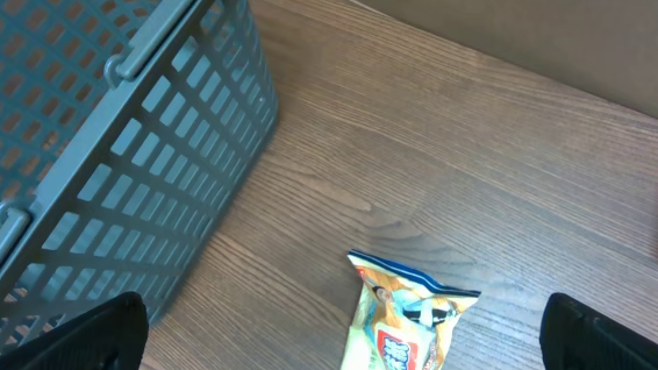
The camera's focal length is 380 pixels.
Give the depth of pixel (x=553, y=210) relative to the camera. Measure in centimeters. About 42.1 cm.
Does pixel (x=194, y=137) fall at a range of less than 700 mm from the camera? yes
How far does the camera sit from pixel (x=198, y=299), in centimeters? Looks like 45.5 cm.
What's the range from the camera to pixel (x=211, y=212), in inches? 16.6 in from the camera.
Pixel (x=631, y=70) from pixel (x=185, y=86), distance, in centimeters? They're about 45.9 cm apart.
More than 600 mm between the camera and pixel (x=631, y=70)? no
